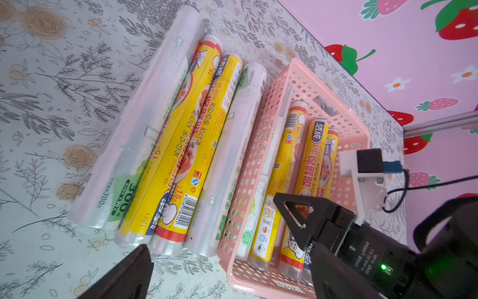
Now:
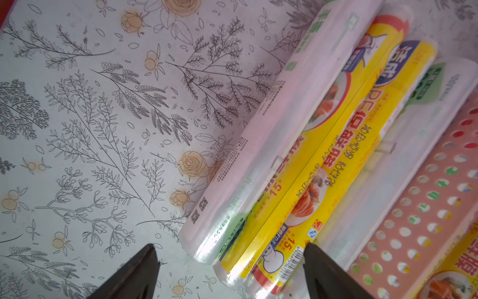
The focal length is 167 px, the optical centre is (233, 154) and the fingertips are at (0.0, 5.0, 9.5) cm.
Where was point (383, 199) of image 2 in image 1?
[236, 147]
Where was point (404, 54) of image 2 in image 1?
[224, 62]
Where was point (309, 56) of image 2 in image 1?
[156, 61]
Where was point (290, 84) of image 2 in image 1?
[148, 79]
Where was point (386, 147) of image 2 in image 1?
[230, 115]
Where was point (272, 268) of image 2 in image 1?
[169, 219]
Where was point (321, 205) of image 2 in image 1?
[195, 159]
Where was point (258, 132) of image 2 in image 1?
[129, 112]
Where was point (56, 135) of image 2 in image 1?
out of view
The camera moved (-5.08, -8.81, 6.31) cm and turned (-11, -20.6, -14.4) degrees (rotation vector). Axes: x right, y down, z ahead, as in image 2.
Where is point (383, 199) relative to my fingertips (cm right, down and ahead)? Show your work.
Same point in image 1: (236, 147)
Lens distortion: small
With the camera's turn undone = (236, 147) rotated by (11, 20.6, 14.4) degrees = (306, 122)
Disparity in x = 306 - 383 = -77 px
Pixels from centre = 306 - 233 = 73 px
Depth = (focal length * move right - pixels from centre * move ahead) / disparity = (167 * (-5.08) - 73 * 6.31) / (-77) = (-848.36 - 460.63) / (-77) = -1308.99 / (-77) = 17.0 cm
Right of the camera: about 15.3 cm
Down from the camera: about 4.3 cm
Offset = (right, down, depth) - fingertips = (15.3, 4.3, 17.0) - (0.0, 5.0, 9.5) = (15.3, -0.7, 7.5) cm
Between the fingers? no
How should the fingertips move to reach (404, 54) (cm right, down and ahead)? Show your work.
Same point in image 1: (224, 62)
Lens distortion: small
With the camera's turn undone = (224, 62) rotated by (11, 20.6, 14.4) degrees = (323, 14)
Disparity in x = 323 - 404 = -81 px
Pixels from centre = 323 - 233 = 90 px
Depth = (focal length * move right - pixels from centre * move ahead) / disparity = (167 * (-5.08) - 90 * 6.31) / (-81) = (-848.36 - 567.9) / (-81) = -1416.26 / (-81) = 17.5 cm
Right of the camera: about 17.9 cm
Down from the camera: about -9.8 cm
Offset = (right, down, depth) - fingertips = (17.9, -9.8, 17.5) - (0.0, 5.0, 9.5) = (17.9, -14.8, 8.0) cm
Between the fingers? no
